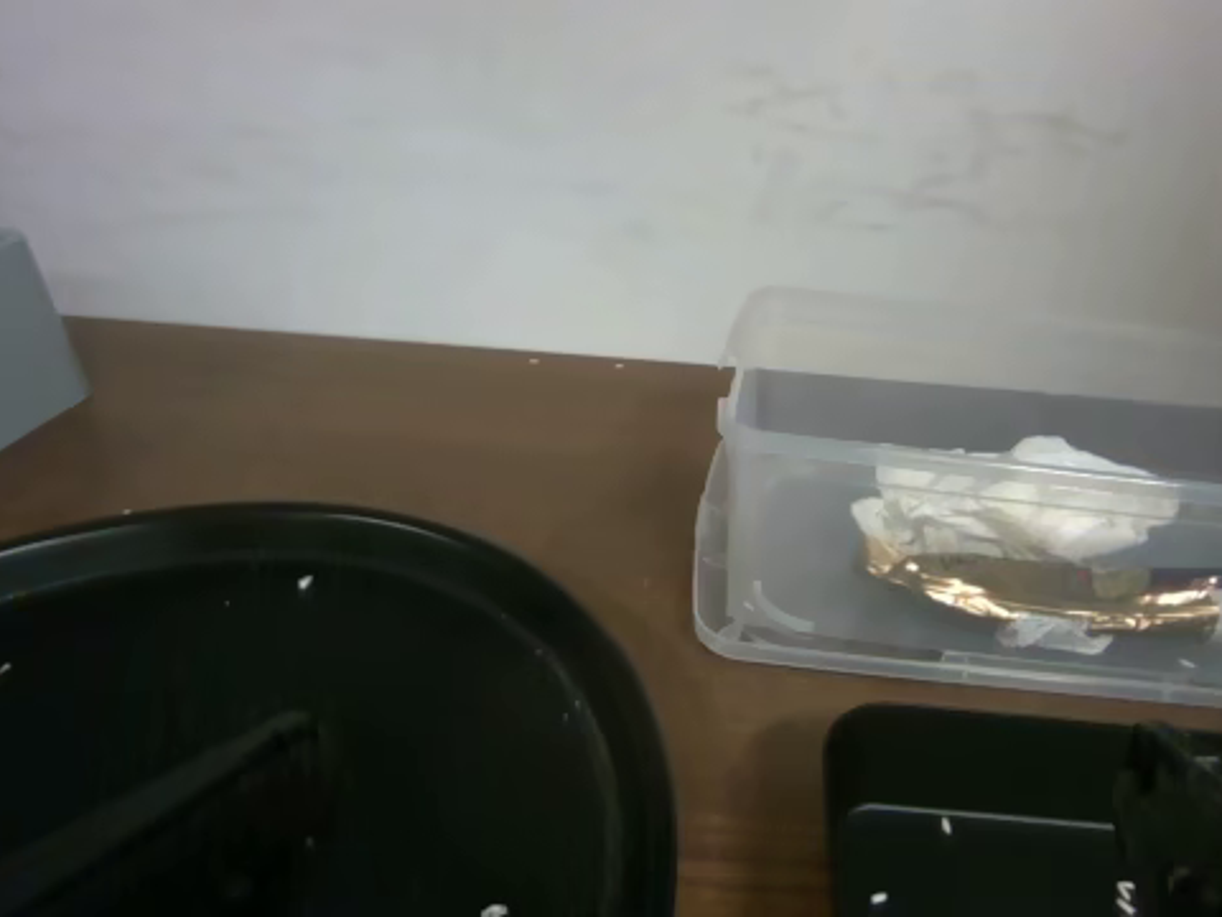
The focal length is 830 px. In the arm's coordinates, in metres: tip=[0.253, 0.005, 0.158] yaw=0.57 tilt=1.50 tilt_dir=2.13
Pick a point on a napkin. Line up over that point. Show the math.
Napkin: at (1017, 500)
Where the gripper would land: below the picture
Gap right in the picture ≈ 0.116 m
Gap up in the picture ≈ 0.198 m
Picture right, in the arm's axes = (cos(yaw), sin(yaw)) = (cos(0.57), sin(0.57)) = (0.842, 0.540)
Picture up, in the arm's axes = (-sin(yaw), cos(yaw)) = (-0.540, 0.842)
Move = gap right × picture right + gap up × picture up = 0.116 × (0.842, 0.540) + 0.198 × (-0.540, 0.842) = (-0.009, 0.229) m
Goal = tip + move = (0.253, 0.005) + (-0.009, 0.229) = (0.244, 0.234) m
Distance to move = √((-0.009)² + 0.229²) = 0.229 m
Lined up before the move (within 0.02 m)? 0.229 ≥ 0.02, so no
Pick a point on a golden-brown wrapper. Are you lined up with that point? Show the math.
Golden-brown wrapper: at (1029, 592)
Where the gripper would land: below the picture
Gap right in the picture ≈ 0.140 m
Gap up in the picture ≈ 0.215 m
Picture right, in the arm's axes = (cos(yaw), sin(yaw)) = (cos(0.57), sin(0.57)) = (0.842, 0.540)
Picture up, in the arm's axes = (-sin(yaw), cos(yaw)) = (-0.540, 0.842)
Move = gap right × picture right + gap up × picture up = 0.140 × (0.842, 0.540) + 0.215 × (-0.540, 0.842) = (0.002, 0.257) m
Goal = tip + move = (0.253, 0.005) + (0.002, 0.257) = (0.255, 0.262) m
Distance to move = √(0.002² + 0.257²) = 0.257 m
Lined up (within 0.02 m)? 0.257 ≥ 0.02, so no
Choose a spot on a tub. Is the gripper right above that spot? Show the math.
Tub: at (752, 551)
Where the gripper would land: below the picture
Gap right in the picture ≈ 0.020 m
Gap up in the picture ≈ 0.215 m
Picture right, in the arm's axes = (cos(yaw), sin(yaw)) = (cos(0.57), sin(0.57)) = (0.842, 0.540)
Picture up, in the arm's axes = (-sin(yaw), cos(yaw)) = (-0.540, 0.842)
Move = gap right × picture right + gap up × picture up = 0.020 × (0.842, 0.540) + 0.215 × (-0.540, 0.842) = (-0.099, 0.192) m
Goal = tip + move = (0.253, 0.005) + (-0.099, 0.192) = (0.154, 0.197) m
Distance to move = √((-0.099)² + 0.192²) = 0.216 m
Lined up (within 0.02 m)? 0.216 ≥ 0.02, so no
